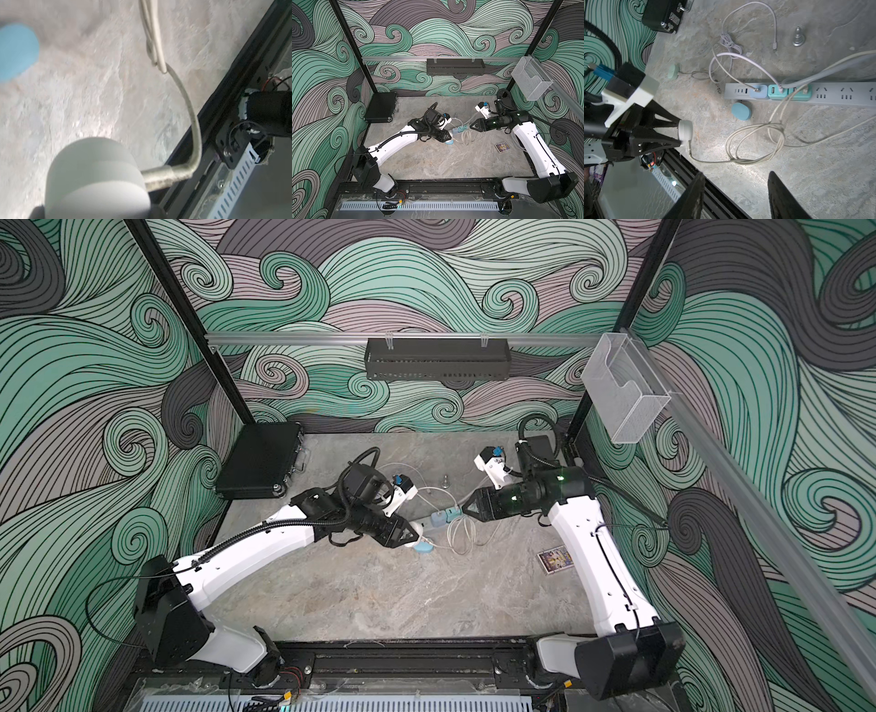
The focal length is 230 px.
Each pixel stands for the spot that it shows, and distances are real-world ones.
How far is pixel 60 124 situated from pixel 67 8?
0.124 metres

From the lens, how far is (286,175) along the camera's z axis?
0.541 m

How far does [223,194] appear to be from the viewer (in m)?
0.412

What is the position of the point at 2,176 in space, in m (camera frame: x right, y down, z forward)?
(-0.140, 0.061, 0.205)

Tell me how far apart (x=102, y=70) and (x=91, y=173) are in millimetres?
209

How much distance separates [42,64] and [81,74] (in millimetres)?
46

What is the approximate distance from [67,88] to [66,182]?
18.4cm

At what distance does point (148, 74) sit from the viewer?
0.317m

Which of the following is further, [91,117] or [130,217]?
[91,117]

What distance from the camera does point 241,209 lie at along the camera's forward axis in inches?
17.59

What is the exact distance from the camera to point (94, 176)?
0.248ft

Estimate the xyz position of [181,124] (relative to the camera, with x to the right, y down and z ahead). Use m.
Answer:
(0.047, 0.020, 0.359)

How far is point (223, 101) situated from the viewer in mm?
413

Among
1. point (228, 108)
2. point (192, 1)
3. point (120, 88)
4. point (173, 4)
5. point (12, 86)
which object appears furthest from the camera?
point (228, 108)

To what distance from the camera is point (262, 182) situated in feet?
1.597

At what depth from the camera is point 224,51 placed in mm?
421

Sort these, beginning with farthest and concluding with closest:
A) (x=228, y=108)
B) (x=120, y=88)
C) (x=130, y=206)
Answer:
1. (x=228, y=108)
2. (x=120, y=88)
3. (x=130, y=206)

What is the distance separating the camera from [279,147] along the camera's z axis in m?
0.524

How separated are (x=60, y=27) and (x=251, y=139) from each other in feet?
1.195

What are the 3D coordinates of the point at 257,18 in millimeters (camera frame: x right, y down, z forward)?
(205, -167, 482)

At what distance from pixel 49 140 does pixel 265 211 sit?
0.428 m

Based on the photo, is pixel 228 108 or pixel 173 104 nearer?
pixel 173 104

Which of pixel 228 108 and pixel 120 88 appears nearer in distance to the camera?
pixel 120 88
